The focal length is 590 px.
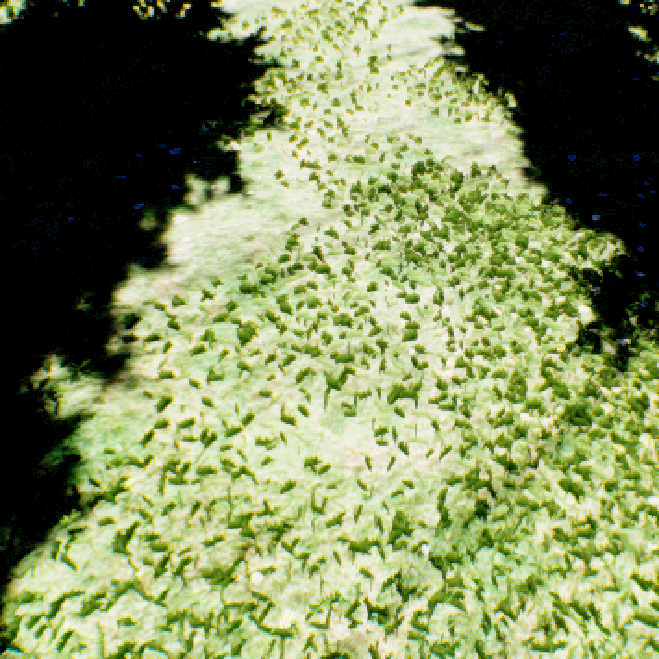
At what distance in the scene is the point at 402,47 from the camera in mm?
8003

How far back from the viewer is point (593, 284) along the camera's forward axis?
4.76 m

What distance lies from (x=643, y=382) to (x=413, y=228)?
2289mm

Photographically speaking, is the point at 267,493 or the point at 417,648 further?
the point at 267,493

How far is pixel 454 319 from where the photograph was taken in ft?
14.8

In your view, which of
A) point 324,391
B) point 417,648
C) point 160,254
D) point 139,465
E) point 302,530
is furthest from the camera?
point 160,254

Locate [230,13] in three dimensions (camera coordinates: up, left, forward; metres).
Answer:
(4.69, 1.47, 8.54)

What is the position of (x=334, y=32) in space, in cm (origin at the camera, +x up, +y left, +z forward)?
(433, -6, 820)

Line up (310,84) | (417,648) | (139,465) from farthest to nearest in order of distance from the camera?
(310,84)
(139,465)
(417,648)

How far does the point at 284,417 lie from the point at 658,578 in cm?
231

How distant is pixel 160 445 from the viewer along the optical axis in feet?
12.6

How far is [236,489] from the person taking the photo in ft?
11.9

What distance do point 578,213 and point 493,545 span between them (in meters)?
3.39

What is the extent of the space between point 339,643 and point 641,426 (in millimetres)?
2316

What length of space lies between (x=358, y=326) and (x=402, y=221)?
55.5 inches

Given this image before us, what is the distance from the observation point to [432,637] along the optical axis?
3.10 metres

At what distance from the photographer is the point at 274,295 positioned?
466 centimetres

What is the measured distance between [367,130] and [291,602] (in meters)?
4.79

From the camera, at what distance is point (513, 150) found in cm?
619

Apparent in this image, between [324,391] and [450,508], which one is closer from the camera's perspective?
[450,508]

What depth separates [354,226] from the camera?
17.0ft

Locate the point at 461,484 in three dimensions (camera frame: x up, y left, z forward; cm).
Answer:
(-91, -81, 362)

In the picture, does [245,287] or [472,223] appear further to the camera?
[472,223]
